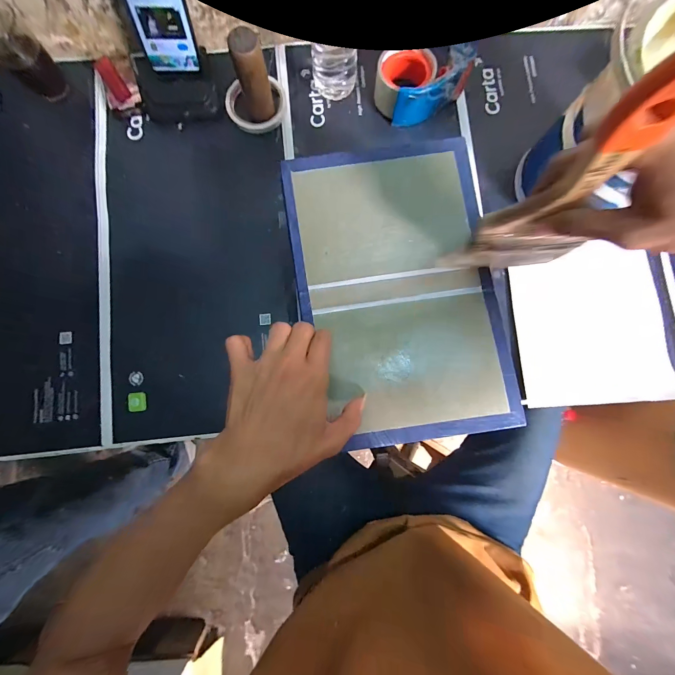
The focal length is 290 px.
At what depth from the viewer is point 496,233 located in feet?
0.826

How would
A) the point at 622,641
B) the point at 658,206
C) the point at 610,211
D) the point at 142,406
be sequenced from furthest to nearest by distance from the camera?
the point at 622,641, the point at 142,406, the point at 610,211, the point at 658,206

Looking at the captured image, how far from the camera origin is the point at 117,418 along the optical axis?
42.1 centimetres

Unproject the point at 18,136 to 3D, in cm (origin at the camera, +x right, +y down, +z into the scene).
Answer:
(-55.9, -35.3, 51.4)

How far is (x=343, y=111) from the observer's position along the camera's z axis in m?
0.489

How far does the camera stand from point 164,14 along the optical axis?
423 mm

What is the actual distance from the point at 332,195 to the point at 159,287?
0.322m

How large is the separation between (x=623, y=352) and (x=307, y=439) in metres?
0.528

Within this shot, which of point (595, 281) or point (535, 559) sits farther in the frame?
point (535, 559)

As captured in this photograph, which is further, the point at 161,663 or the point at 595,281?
the point at 161,663

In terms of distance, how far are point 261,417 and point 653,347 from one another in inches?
22.80

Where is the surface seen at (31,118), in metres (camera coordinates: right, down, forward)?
(-0.537, -0.384, 0.514)

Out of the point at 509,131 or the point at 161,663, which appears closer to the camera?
the point at 509,131

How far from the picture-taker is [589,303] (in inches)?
19.95

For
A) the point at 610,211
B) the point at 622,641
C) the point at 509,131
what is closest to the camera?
the point at 610,211

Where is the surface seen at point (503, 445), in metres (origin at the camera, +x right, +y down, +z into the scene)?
(0.284, 0.185, 0.503)

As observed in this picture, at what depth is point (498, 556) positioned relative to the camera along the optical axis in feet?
1.324

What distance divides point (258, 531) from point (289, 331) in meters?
1.255

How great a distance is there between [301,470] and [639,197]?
0.925 ft

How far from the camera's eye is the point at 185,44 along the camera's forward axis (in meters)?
0.451

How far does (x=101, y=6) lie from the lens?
0.457 metres

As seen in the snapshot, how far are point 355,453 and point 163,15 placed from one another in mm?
737

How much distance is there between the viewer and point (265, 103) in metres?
0.450
